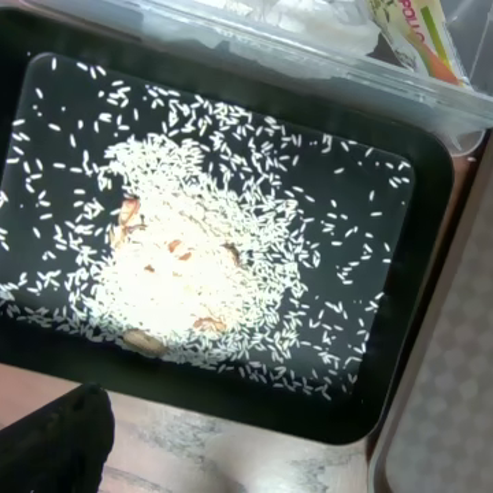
Question: Checking alignment with the black tray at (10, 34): does the arm go left or right?
Answer: left

Question: Give the along-axis distance from the fingertip plane to the black tray. I need it in millimetres. Just the number.
Answer: 198

Question: Homework: in the wrist camera image, how far above or below the gripper axis is the black tray (millimetres)? Just the number. Count up as positive.
Answer: +71

